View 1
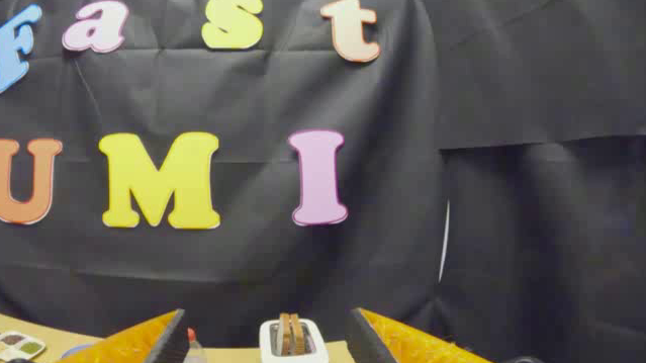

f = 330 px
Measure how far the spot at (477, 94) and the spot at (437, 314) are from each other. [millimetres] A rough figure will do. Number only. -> 778
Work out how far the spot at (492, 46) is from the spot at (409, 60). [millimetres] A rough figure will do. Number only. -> 329
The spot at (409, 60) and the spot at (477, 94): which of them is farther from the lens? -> spot at (409, 60)
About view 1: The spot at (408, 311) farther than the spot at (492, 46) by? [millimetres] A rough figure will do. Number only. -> 197
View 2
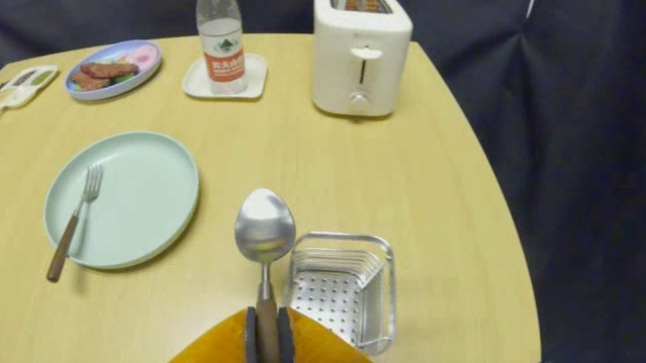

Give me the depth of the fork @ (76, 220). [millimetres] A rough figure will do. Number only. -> 286
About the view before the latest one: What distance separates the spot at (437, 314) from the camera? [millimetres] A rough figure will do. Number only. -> 937
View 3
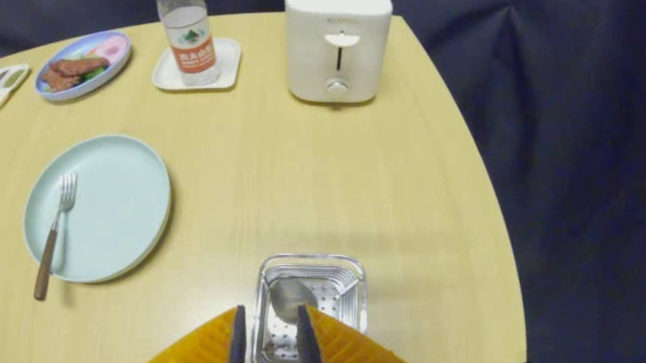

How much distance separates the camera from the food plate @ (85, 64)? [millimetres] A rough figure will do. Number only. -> 429
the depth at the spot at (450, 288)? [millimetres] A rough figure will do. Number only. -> 312
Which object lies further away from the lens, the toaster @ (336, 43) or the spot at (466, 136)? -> spot at (466, 136)
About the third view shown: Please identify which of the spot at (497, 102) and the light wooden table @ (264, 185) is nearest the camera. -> light wooden table @ (264, 185)
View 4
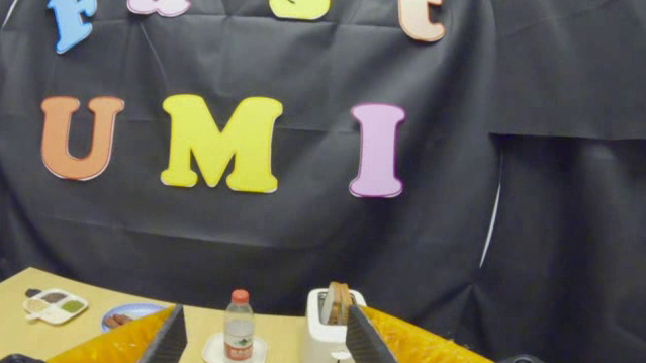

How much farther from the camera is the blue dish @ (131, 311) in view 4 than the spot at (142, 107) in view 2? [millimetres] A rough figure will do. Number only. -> 209
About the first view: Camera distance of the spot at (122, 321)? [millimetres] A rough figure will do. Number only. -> 763
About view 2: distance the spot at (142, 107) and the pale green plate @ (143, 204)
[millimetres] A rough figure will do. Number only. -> 229
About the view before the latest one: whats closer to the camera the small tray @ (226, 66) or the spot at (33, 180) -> spot at (33, 180)
